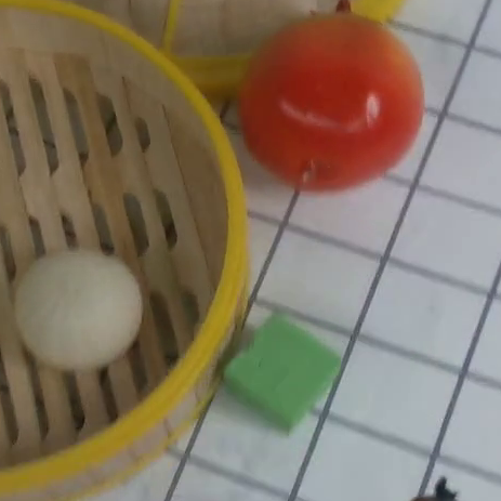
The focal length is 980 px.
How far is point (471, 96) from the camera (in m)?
0.466
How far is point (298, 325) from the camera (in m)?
0.403
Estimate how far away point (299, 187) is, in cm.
42.2
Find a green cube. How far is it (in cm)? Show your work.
Pixel: (279, 372)
Edge pixels: (253, 408), (311, 335)
Size in the image = sqrt((311 - 253)^2 + (408 - 335)^2) = 93 px
Real size: about 3.8 cm
Distance = focal length * real size / size in the image = 980 * 3.8 / 93 = 40.0 cm
